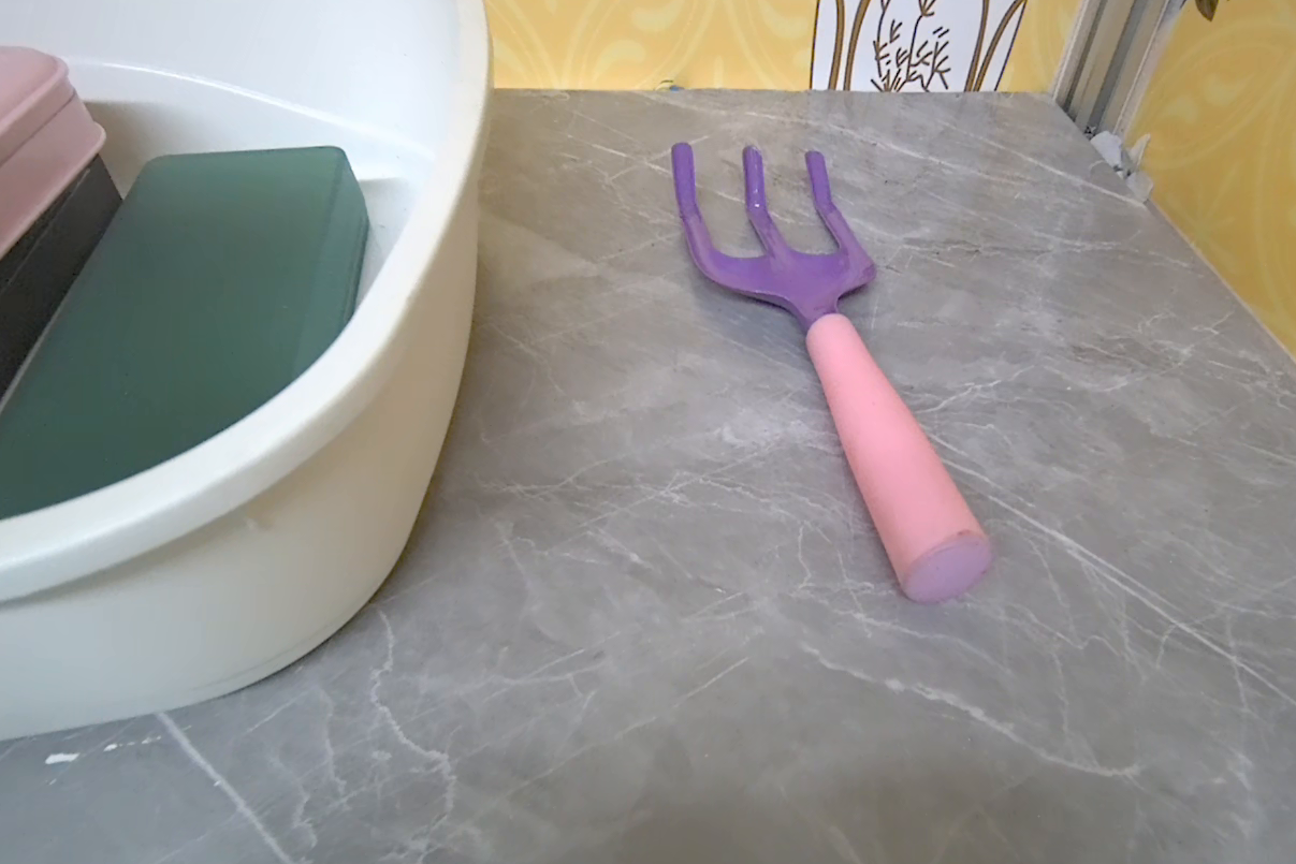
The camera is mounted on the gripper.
**Question:** the pink handle, width
(in cm)
**Answer:** About 2.3 cm

**Question:** Give the 3D distance separating the green case at [209, 302] and the pink handle at [932, 539]. (in cm)
**Answer:** About 22.1 cm

